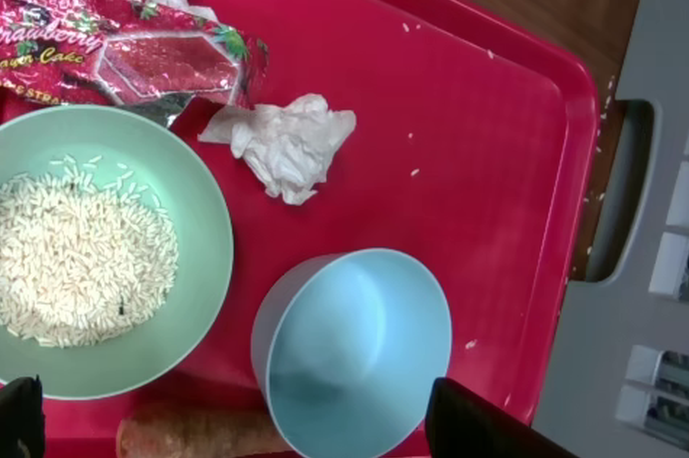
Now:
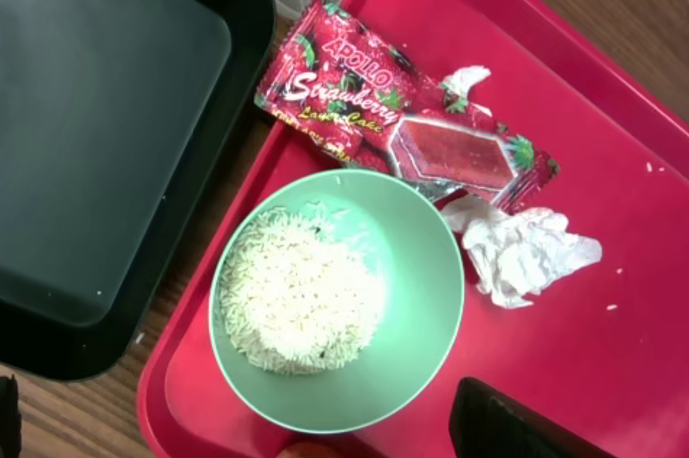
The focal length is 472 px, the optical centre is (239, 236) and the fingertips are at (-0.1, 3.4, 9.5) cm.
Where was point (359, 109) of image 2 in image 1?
[52, 43]
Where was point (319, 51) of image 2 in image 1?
out of view
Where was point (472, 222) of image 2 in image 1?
[234, 129]
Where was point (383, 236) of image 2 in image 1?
[147, 171]
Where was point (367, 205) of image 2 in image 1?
[111, 143]
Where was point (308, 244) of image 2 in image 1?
[65, 203]
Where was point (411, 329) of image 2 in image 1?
[200, 257]
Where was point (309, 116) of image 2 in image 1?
out of view
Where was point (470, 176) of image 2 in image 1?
[197, 81]
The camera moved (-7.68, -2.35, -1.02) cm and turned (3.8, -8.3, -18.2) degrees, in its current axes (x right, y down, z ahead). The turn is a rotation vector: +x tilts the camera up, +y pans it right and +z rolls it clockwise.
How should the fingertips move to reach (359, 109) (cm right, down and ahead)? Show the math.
In image 1: (52, 43)
Lens distortion: small
With the camera's turn undone = (52, 43) rotated by (-3.8, 8.3, 18.2) degrees = (189, 49)
Disparity in x = 189 - 359 = -170 px
Pixels from centre = 189 - 239 = -50 px
Depth = (focal length · move right - pixels from centre · move ahead) / disparity = (472 · (-7.68) - (-50) · (-1.02)) / (-170) = (-3624.96 - 51) / (-170) = -3675.96 / (-170) = 21.6 cm
Right of the camera = (x - centre x) · depth / focal length = (359 - 239) · 21.6 / 472 = 5.5 cm
Down from the camera = (y - centre y) · depth / focal length = (109 - 236) · 21.6 / 472 = -5.8 cm
From the fingertips = (right, down, depth) - fingertips = (5.5, -5.8, 21.6) - (-0.1, 3.4, 9.5) = (5.6, -9.2, 12.1) cm
Between the fingers? no
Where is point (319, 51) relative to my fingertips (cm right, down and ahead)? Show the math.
In image 1: out of view, so can't triangulate
Depth by eye ≈ 21.4 cm
Right of the camera = (x - centre x) · depth / focal length = (319 - 239) · 21.4 / 472 = 3.6 cm
Down from the camera = (y - centre y) · depth / focal length = (51 - 236) · 21.4 / 472 = -8.4 cm
From the fingertips = (right, down, depth) - fingertips = (3.6, -8.4, 21.4) - (-0.1, 3.4, 9.5) = (3.7, -11.8, 11.9) cm
Between the fingers? no
